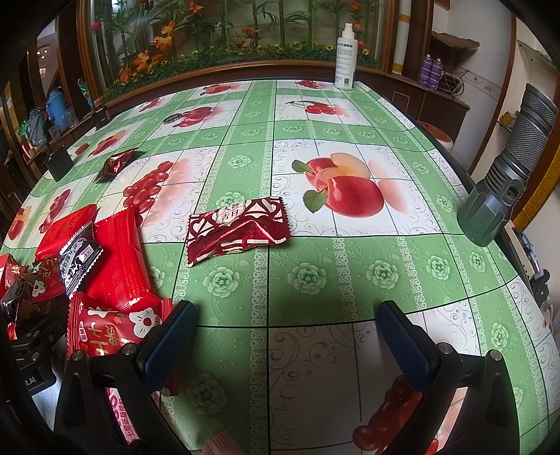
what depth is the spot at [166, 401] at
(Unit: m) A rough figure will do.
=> 0.08
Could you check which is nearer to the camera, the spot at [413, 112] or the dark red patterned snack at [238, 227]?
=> dark red patterned snack at [238, 227]
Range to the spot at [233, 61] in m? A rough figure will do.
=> 0.84
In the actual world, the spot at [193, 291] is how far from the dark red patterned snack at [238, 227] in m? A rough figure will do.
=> 0.05
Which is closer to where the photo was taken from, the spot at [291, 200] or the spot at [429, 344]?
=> spot at [429, 344]
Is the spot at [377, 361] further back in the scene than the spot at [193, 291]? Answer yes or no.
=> No
